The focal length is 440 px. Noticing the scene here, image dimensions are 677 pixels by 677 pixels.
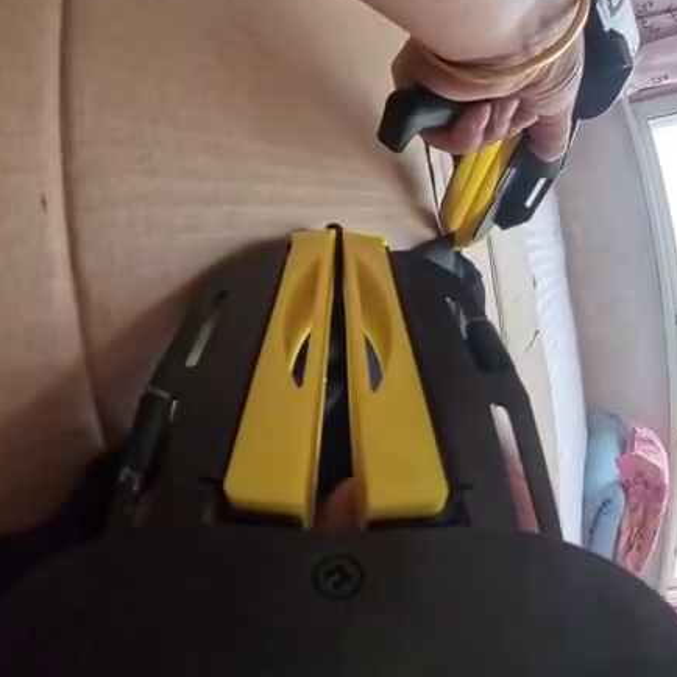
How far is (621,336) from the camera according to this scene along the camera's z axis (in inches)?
74.36

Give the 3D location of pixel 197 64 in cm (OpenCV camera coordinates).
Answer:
(-6.4, -11.9, 16.2)

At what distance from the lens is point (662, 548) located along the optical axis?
1989 mm

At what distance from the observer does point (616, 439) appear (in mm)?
1703

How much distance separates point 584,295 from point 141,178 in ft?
7.141

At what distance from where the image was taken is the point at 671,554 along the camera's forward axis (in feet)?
6.648

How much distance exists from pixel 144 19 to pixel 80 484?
0.590 feet

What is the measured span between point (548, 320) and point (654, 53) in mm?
1354

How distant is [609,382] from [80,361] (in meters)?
2.321

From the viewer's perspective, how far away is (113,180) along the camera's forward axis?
136 mm

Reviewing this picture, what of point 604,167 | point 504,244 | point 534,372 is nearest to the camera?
point 504,244

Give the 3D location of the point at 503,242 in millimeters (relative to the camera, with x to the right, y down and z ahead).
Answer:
(260, -143, 647)

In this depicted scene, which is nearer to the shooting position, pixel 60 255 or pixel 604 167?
pixel 60 255

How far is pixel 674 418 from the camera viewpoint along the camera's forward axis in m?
1.849

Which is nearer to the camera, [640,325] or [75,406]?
[75,406]

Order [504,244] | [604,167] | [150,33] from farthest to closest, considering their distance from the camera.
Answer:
[604,167], [504,244], [150,33]

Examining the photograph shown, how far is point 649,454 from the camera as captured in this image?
1.532 m

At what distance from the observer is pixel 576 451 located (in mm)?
1413

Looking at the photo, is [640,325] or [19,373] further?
[640,325]

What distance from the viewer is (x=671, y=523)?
1.956 meters

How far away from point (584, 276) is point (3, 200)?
87.17 inches

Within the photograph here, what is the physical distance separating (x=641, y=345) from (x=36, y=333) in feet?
7.683

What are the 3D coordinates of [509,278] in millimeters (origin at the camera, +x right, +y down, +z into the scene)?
(274, -88, 665)
